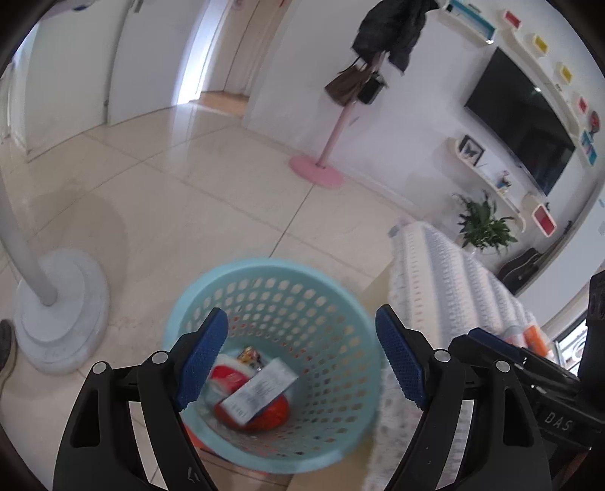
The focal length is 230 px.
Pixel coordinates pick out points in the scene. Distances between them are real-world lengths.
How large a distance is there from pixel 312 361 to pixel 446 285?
273 millimetres

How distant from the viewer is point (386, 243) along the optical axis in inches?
46.24

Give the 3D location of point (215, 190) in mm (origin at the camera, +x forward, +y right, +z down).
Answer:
(926, -373, -251)

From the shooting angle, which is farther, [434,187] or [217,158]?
[434,187]

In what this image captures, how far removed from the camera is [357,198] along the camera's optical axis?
4.596 feet

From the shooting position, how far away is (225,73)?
7.417 feet

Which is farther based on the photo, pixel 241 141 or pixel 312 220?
pixel 241 141

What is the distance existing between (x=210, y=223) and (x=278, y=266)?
1.848ft

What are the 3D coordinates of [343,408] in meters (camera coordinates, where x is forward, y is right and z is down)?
(0.271, 0.057, 0.225)

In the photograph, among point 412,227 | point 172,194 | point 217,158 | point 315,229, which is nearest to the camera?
point 412,227

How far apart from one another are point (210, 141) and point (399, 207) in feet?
4.547

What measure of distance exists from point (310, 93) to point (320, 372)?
1599 mm

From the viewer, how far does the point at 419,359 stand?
0.069m

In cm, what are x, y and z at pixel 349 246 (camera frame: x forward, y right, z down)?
(101.9, 20.6, -1.5)

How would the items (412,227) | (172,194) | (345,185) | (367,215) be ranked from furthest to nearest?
(345,185)
(367,215)
(172,194)
(412,227)

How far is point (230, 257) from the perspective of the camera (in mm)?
721

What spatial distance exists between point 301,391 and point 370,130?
5.036 ft

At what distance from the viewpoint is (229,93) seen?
8.116 ft

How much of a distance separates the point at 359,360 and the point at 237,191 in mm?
880

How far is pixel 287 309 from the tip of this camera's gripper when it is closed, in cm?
25.6

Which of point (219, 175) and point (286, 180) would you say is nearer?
point (219, 175)

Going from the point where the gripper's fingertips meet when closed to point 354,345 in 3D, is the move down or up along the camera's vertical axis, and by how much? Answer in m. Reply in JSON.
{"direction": "down", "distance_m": 0.105}

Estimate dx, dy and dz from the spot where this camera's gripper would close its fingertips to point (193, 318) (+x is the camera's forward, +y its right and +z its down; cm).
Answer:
(11.7, -13.0, 4.7)

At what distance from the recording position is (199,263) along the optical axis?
65.1 centimetres

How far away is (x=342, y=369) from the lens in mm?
326

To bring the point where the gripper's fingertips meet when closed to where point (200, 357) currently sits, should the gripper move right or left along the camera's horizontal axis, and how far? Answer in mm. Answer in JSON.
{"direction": "left", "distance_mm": 40}

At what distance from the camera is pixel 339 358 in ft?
1.107
